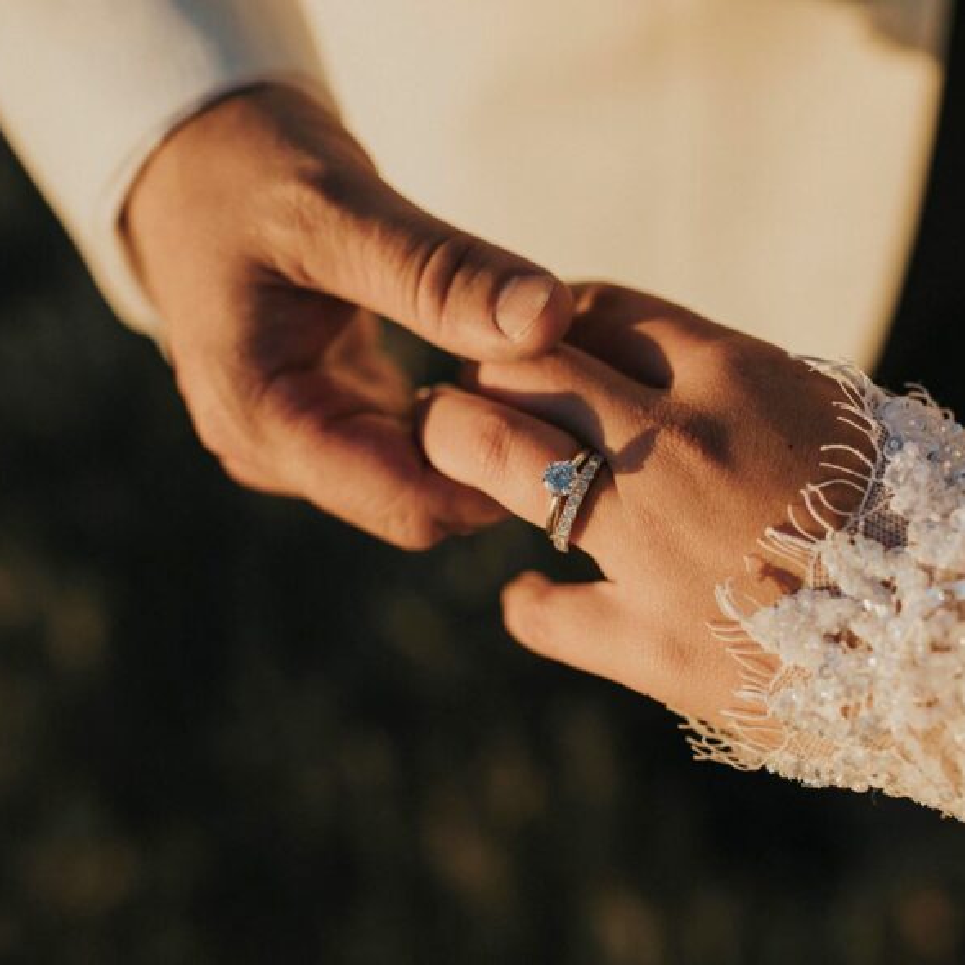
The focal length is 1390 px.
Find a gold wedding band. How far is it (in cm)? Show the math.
Location: (568, 493)
Endpoints: (552, 545), (583, 448)
Span in pixels = sqrt((583 - 552)^2 + (545 - 448)^2) = 102 px
Actual span: about 1.9 cm
Depth = focal length * actual span / span in pixels = 1390 * 1.9 / 102 = 25.9 cm
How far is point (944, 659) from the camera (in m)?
0.232
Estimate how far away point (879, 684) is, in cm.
23.7
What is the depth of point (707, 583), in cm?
25.5
